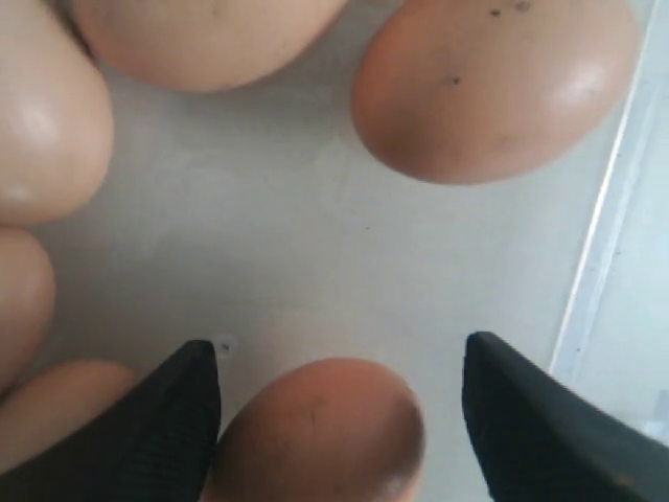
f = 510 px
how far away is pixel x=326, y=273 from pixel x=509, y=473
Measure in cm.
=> 7 cm
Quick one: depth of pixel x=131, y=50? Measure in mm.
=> 92 mm
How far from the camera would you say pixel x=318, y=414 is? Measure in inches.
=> 4 in
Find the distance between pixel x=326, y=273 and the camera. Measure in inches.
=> 6 in
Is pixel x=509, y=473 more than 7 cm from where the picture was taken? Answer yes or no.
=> yes
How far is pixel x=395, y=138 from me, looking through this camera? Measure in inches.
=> 4 in
